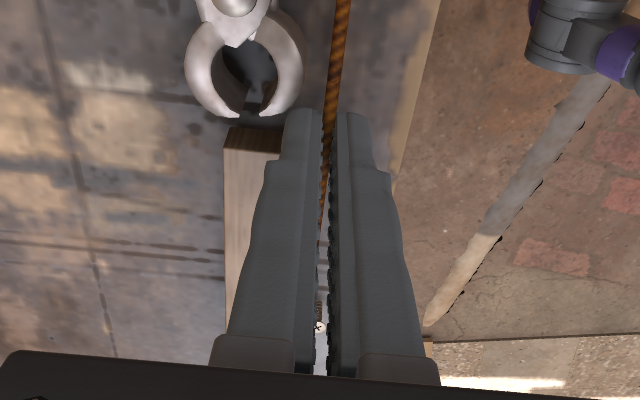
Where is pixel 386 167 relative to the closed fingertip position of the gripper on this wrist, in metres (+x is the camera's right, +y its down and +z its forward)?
(0.024, 0.009, 0.032)

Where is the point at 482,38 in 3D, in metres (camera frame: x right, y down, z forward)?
(0.343, -0.341, 1.058)

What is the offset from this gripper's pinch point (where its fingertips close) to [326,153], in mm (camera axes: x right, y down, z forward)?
(0, 7, -4)

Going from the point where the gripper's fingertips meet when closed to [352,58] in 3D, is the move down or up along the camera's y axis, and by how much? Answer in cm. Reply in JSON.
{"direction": "up", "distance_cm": 2.7}

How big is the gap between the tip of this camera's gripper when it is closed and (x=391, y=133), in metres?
0.03

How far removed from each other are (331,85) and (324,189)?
37 mm

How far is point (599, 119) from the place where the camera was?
3.819 ft

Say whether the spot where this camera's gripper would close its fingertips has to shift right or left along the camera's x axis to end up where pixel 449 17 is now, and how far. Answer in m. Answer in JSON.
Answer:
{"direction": "right", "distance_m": 0.265}

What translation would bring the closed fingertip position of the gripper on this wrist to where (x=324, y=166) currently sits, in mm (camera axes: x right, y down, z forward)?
(-1, 11, -1)

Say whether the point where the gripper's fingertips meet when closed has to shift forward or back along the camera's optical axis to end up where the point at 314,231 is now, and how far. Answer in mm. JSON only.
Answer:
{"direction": "back", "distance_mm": 60}

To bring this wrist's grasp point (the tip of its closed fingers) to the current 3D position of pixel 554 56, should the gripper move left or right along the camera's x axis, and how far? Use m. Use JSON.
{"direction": "right", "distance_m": 0.292}

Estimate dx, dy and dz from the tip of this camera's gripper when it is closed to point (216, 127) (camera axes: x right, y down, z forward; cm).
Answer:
(-4.1, -0.5, 2.4)

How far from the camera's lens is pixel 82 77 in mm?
180

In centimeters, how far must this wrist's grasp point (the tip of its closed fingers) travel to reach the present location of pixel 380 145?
3.4

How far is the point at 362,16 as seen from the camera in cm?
16.4

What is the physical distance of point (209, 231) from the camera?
22.3 cm

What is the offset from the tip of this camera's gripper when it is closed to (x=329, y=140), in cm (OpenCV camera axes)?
(0.1, 0.3, -0.6)

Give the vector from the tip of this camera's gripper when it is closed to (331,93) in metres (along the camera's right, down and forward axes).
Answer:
(0.001, -0.010, -0.015)
